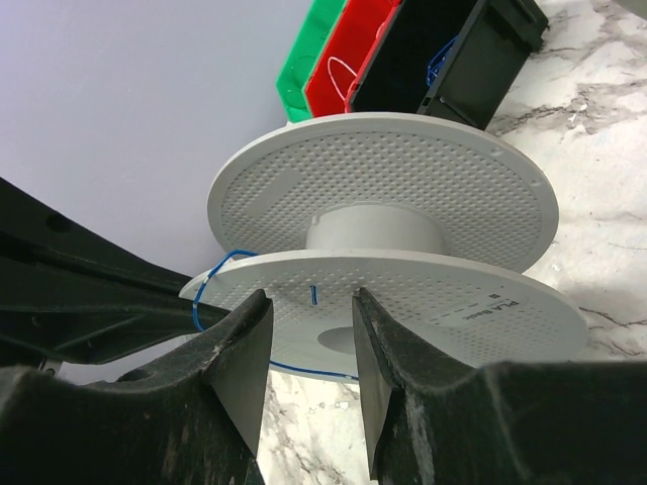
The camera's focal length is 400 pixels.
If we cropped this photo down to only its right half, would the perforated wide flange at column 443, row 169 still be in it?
Yes.
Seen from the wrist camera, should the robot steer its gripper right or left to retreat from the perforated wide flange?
Left.
